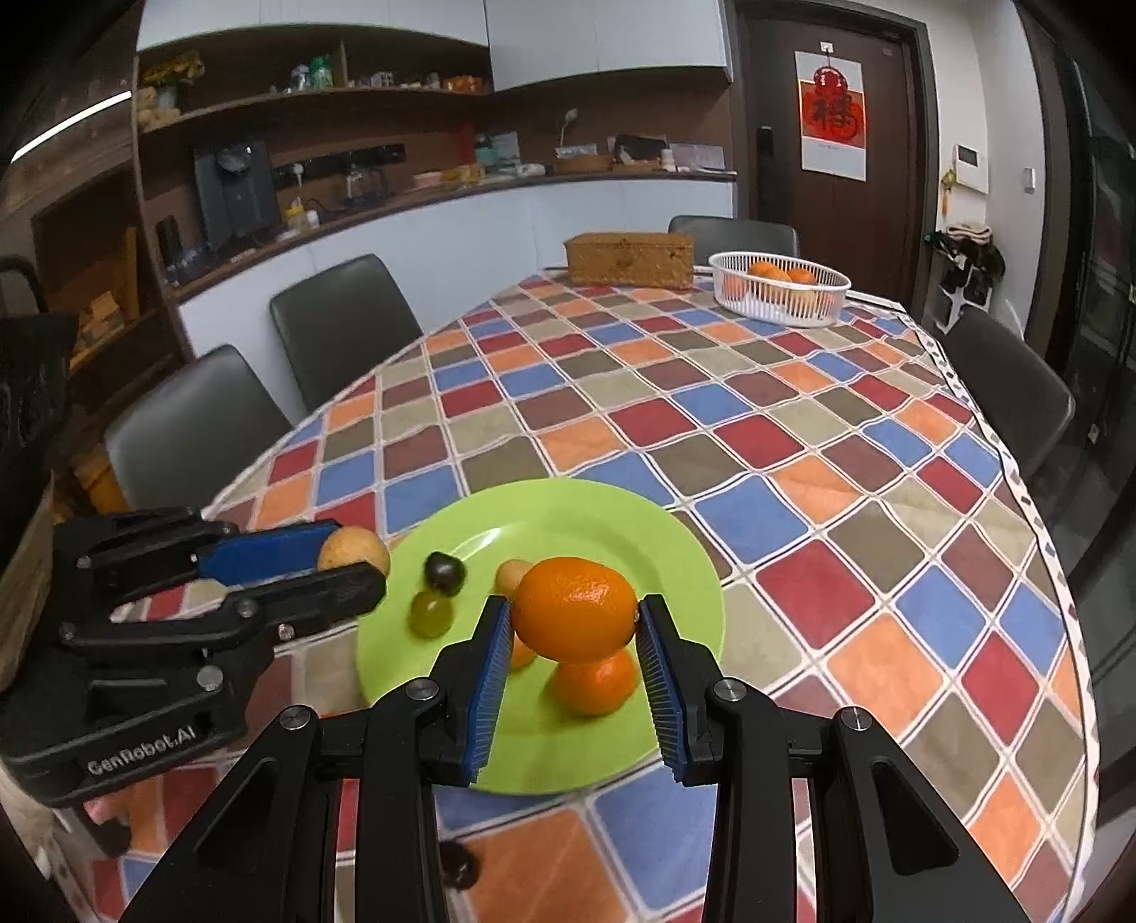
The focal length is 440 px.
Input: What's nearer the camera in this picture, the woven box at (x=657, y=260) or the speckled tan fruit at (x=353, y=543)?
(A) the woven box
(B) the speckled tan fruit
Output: (B) the speckled tan fruit
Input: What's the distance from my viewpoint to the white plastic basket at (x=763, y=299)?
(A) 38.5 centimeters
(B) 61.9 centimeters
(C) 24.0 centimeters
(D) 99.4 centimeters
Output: (B) 61.9 centimeters
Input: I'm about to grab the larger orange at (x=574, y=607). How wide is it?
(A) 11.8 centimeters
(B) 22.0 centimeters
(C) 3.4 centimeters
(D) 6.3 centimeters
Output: (C) 3.4 centimeters
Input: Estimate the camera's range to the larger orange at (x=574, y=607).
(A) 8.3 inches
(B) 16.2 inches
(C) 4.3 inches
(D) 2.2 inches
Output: (C) 4.3 inches
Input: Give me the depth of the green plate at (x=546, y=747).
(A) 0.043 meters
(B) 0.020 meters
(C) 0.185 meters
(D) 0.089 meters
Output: (C) 0.185 meters
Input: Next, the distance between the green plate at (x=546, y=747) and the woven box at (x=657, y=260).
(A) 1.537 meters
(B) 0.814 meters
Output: (B) 0.814 meters
